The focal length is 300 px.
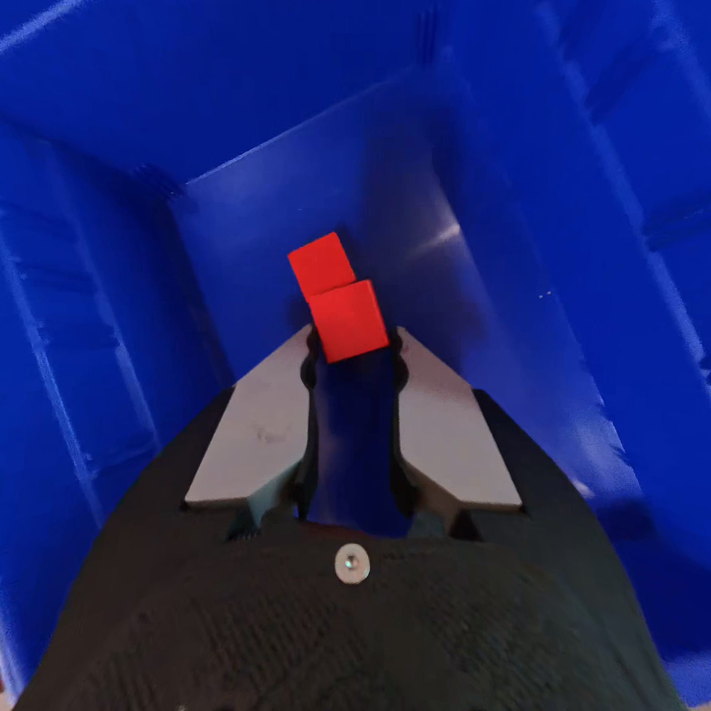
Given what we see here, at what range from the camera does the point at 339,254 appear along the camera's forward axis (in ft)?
0.436

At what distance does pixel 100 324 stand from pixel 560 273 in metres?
0.201

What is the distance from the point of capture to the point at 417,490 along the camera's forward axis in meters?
0.069

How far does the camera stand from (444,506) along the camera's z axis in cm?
6.4

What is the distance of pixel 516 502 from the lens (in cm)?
6.3

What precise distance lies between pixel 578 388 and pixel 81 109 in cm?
25.1

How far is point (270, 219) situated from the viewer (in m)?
0.166

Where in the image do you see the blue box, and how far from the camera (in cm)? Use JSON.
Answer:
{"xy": [115, 269], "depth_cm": 13.4}

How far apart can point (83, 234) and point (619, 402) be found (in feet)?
0.814

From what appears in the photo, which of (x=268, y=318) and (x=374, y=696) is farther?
(x=268, y=318)

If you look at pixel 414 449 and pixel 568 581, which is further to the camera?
pixel 414 449

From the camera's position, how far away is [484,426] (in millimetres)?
81

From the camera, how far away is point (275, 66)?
5.20 inches

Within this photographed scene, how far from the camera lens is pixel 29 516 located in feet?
0.271

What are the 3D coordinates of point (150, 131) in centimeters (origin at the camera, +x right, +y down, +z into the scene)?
(-9.5, -10.4, 13.8)

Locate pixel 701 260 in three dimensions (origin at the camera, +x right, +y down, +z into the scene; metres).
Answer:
(0.101, -0.028, 0.087)

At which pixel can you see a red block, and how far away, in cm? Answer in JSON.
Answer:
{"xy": [348, 321], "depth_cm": 12.9}

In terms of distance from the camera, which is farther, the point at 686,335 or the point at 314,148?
the point at 314,148

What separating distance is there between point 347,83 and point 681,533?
26.2 cm
